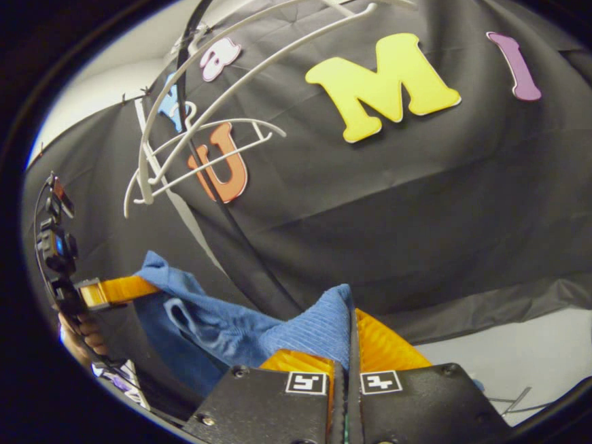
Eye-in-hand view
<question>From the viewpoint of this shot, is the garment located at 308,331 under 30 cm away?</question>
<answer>yes</answer>
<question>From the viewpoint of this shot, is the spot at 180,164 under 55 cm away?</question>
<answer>no</answer>
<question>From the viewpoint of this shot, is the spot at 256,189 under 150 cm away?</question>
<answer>yes</answer>
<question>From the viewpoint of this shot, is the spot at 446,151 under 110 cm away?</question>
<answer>yes</answer>
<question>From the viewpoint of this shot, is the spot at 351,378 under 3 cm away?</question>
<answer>no</answer>
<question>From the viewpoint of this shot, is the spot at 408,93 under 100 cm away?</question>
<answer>yes</answer>
